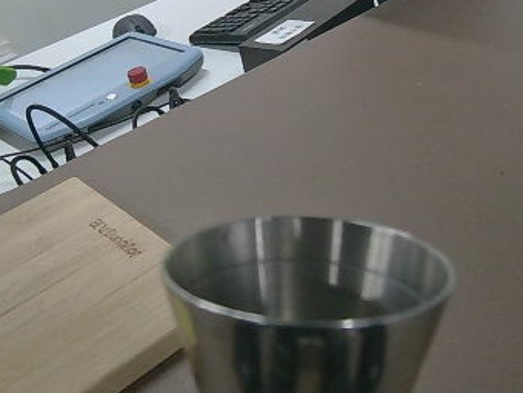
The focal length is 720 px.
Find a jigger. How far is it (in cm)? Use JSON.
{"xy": [306, 325], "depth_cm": 9.8}
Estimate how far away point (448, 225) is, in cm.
49.9
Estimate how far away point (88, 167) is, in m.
0.685
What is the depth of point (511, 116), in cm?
60.9
